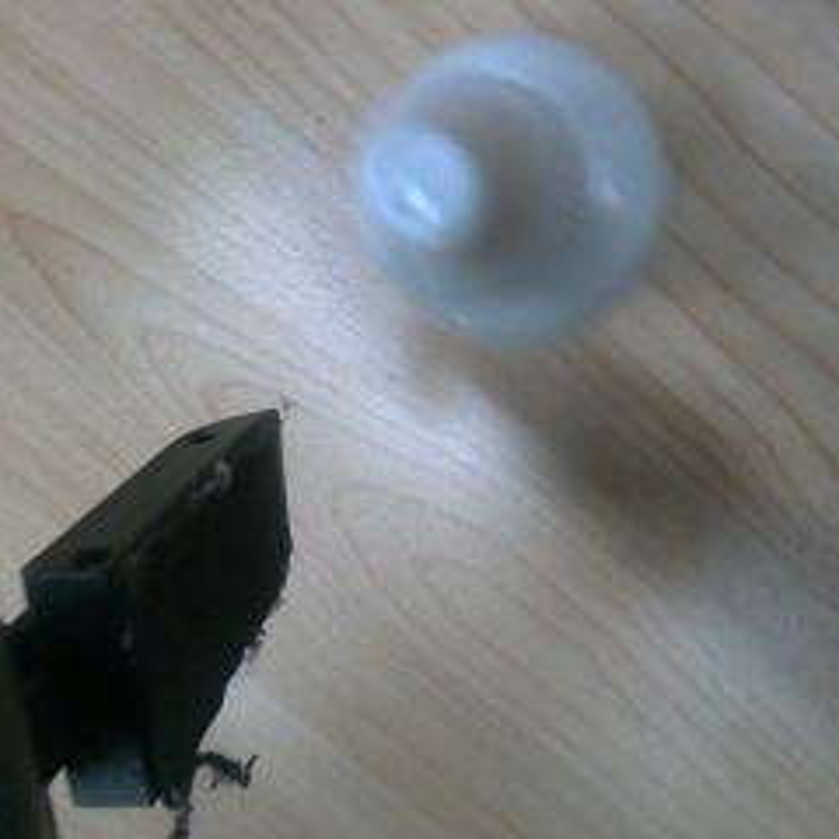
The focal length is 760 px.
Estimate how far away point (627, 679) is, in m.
0.143
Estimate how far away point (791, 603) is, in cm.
13.5
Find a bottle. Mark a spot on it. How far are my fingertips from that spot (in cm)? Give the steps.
Where the fingertips would meet: at (572, 477), depth ≈ 11.2 cm
Bottle: at (515, 187), depth ≈ 12.1 cm
Forward = object depth - fingertip depth = 12.1 - 11.2 = 0.9 cm
Right of the fingertips ≈ -0.8 cm
Down from the fingertips ≈ -4.6 cm
Distance = √(forward² + right² + down²) = √(0.9² + (-0.8)² + (-4.6)²) = 4.8 cm
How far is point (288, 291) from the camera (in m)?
0.130
